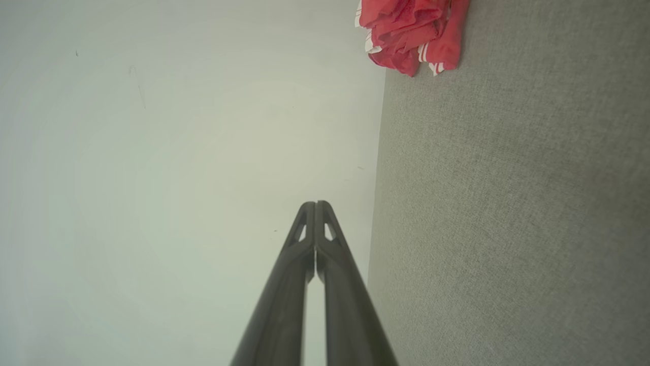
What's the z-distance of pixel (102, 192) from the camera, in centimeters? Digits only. 59.7
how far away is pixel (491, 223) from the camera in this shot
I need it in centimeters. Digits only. 18.1
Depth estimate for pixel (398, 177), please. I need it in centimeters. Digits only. 36.0
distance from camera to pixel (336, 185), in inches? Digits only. 26.4
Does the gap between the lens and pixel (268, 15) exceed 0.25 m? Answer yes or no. yes
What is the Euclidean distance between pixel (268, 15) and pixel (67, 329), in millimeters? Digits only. 1090
